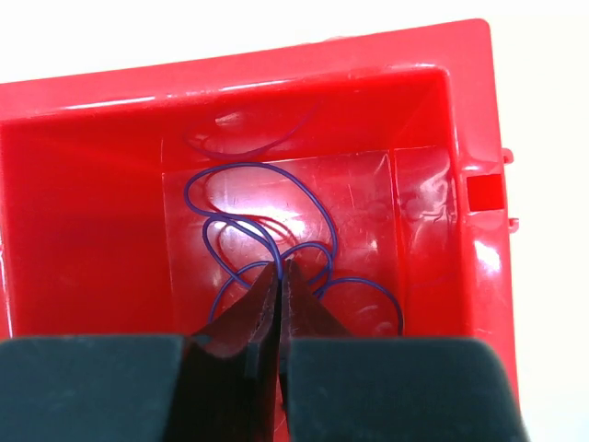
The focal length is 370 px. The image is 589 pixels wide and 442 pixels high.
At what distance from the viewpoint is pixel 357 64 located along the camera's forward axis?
76 millimetres

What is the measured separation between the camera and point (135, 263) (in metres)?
0.135

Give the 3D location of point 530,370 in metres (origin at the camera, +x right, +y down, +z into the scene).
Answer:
(0.095, 0.060, 0.146)

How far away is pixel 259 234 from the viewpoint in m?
0.155

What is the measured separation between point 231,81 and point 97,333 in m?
0.087

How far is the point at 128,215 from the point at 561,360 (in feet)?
0.586

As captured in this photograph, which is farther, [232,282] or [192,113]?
[232,282]

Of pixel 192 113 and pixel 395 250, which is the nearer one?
pixel 192 113

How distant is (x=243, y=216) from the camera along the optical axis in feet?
0.512

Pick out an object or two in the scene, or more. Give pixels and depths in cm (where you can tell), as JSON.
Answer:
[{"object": "curly blue-purple cable", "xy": [248, 170]}, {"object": "red bin", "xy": [276, 69], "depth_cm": 7.9}]

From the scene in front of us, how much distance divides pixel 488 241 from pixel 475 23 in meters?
0.044

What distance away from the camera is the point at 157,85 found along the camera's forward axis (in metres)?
0.082

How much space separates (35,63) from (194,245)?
0.115 meters

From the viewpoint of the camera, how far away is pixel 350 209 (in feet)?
0.496

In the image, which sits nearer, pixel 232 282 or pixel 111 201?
pixel 111 201

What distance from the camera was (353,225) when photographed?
151 mm

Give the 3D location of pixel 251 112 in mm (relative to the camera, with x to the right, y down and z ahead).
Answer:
(-11, -28, 93)

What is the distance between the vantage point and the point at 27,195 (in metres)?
0.091
